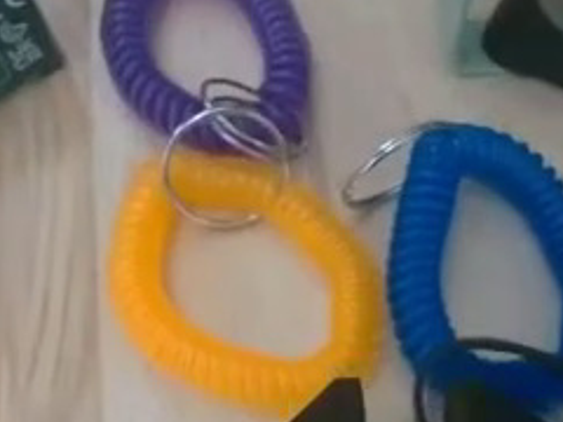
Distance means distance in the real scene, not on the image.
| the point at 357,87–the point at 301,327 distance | 5.8 cm |
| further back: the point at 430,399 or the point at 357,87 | the point at 357,87 |
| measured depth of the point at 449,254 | 14.9 cm |
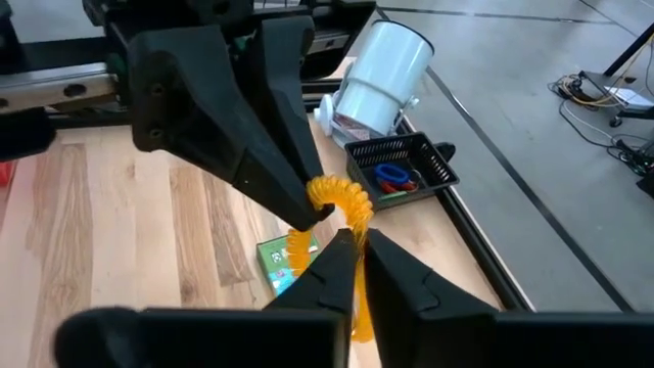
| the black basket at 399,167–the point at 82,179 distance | 46.7 cm |
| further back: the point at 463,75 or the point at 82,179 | the point at 463,75 |
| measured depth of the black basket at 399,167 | 57.0 cm |
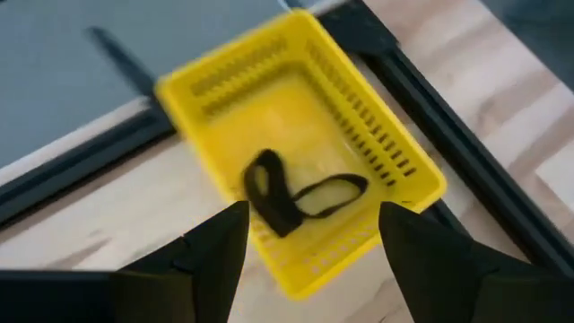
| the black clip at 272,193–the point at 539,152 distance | 22.8 cm |
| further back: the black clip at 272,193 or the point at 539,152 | the point at 539,152 |
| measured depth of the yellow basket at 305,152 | 23.0 cm |
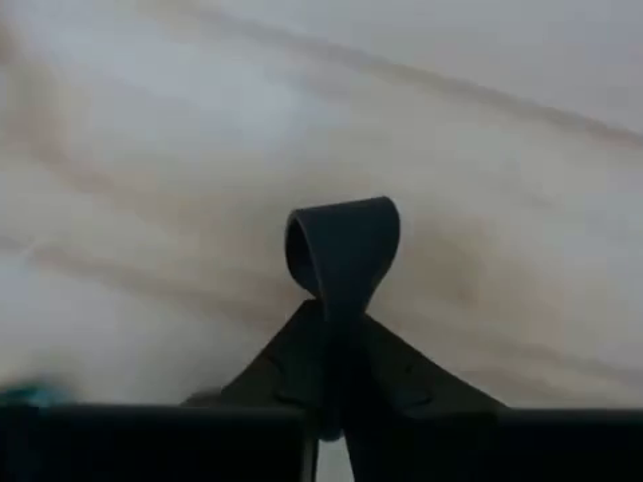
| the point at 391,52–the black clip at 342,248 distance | 5.2 cm |
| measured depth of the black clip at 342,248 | 9.9 cm |
